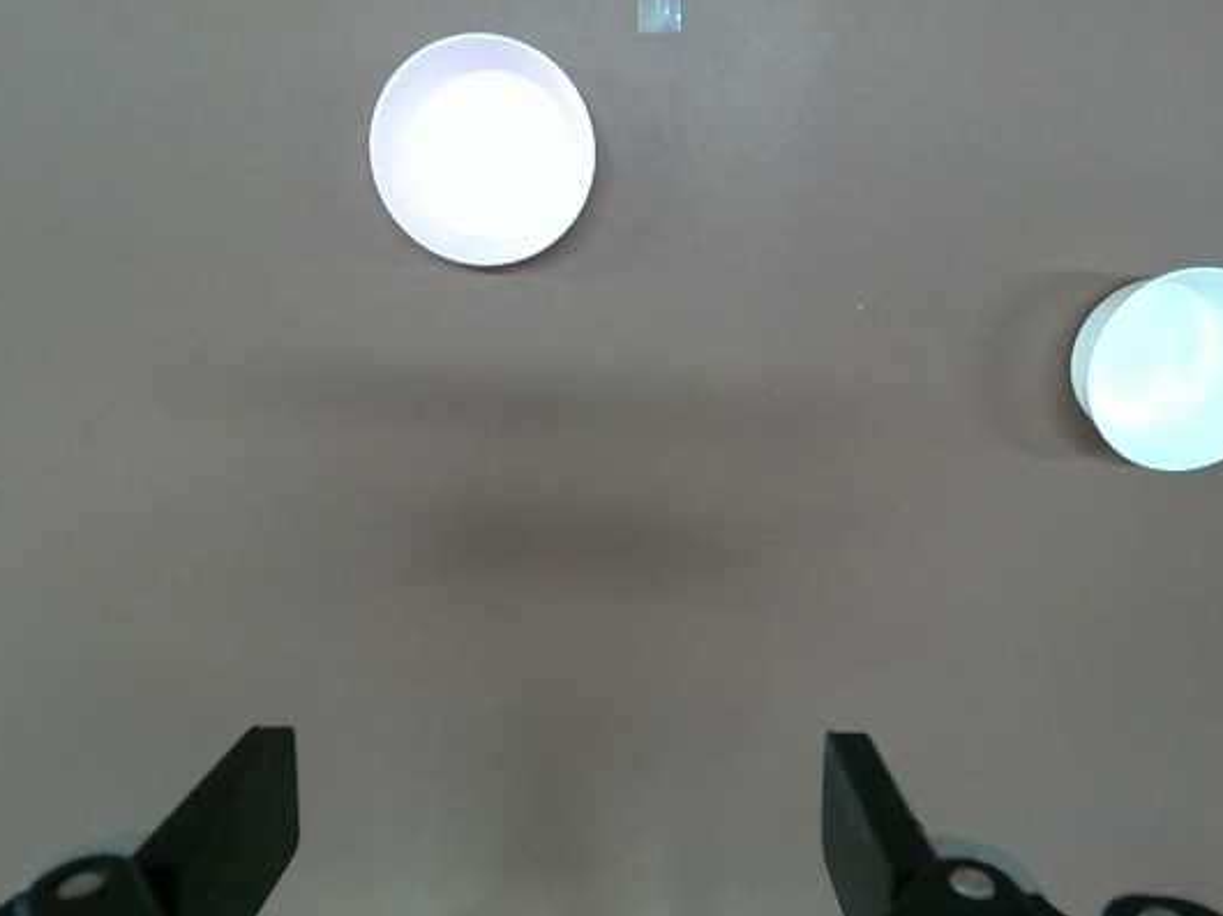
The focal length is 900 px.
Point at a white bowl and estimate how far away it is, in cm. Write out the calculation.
Pixel: (1182, 370)
Opposite edges: (1160, 277), (1211, 464)
Size in pixels = sqrt((1211 - 1160)**2 + (464 - 277)**2) = 194 px
True size ~ 11.7 cm
Distance = focal length * true size / size in pixels = 900 * 11.7 / 194 = 54.3 cm
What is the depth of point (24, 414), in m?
0.54
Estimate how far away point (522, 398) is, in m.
0.54
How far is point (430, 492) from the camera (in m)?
0.56
